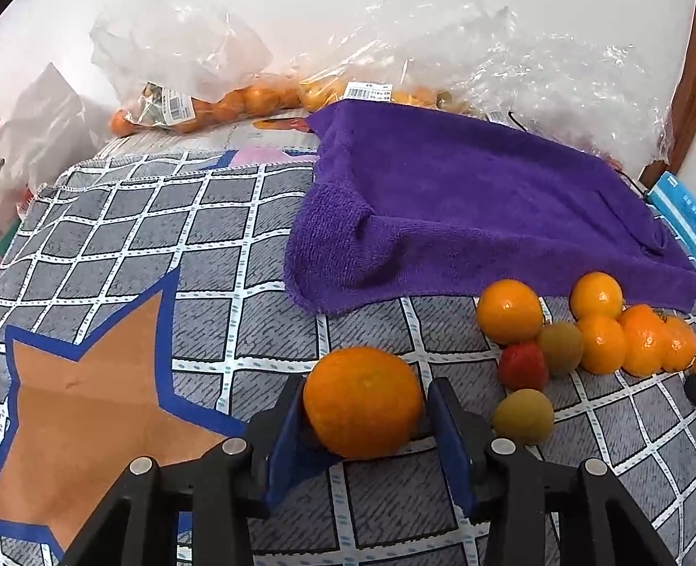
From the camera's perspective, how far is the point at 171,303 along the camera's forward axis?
0.467 feet

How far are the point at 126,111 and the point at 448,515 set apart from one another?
0.424m

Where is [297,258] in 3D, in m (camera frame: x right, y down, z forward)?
(-0.020, -0.010, 0.131)

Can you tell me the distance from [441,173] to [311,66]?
22.4cm

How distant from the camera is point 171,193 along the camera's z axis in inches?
8.27

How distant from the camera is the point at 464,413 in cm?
8.7

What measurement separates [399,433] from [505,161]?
0.302 metres

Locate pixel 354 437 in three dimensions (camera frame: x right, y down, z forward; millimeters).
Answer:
(2, 47, 92)

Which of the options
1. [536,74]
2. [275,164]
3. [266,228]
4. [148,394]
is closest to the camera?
[148,394]

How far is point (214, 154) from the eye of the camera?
252 mm

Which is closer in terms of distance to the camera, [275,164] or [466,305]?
[466,305]

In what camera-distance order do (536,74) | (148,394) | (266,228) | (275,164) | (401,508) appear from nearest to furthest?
(401,508)
(148,394)
(266,228)
(275,164)
(536,74)

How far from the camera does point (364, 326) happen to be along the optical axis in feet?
0.477

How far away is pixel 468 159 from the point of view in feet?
0.917

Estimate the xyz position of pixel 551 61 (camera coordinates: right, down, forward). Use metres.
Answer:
(0.233, -0.270, 0.261)

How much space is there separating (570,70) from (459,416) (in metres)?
0.408

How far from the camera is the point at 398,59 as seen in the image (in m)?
0.313

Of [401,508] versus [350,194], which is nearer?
[401,508]

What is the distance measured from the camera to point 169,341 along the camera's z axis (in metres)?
0.127

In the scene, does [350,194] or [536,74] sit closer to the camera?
[350,194]

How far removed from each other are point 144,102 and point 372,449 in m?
0.364

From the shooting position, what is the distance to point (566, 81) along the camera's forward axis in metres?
0.265

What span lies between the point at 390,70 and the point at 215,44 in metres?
0.198
